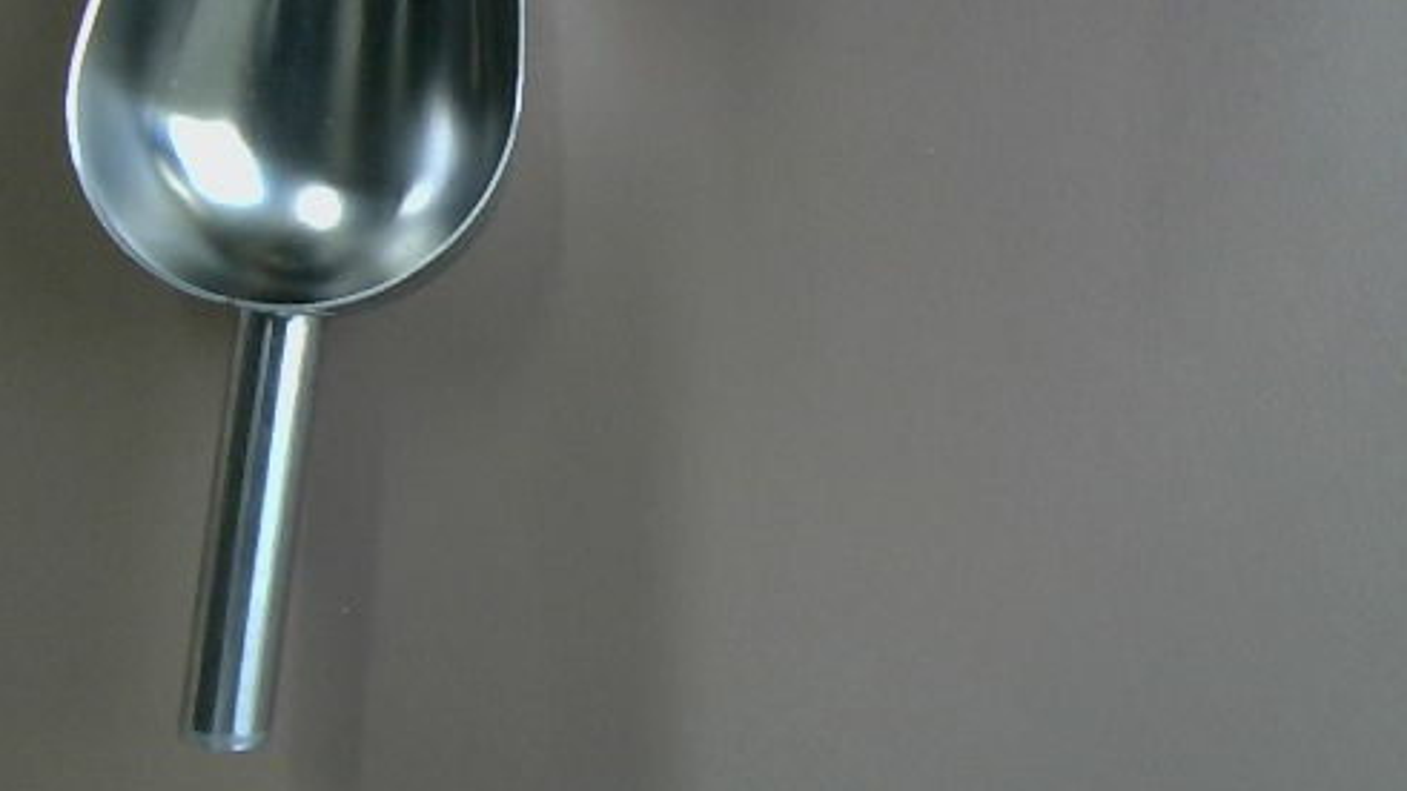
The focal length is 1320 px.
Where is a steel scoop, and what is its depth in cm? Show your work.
Pixel: (293, 78)
Endpoints: (68, 140), (439, 259)
Span in pixels = sqrt((439 - 68)^2 + (259 - 140)^2) = 390 px
True span ≈ 7.9 cm
Depth = focal length * true span / span in pixels = 1320 * 7.9 / 390 = 26.7 cm
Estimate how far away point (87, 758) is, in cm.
34.2
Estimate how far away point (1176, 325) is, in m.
0.32
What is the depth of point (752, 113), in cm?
31.4
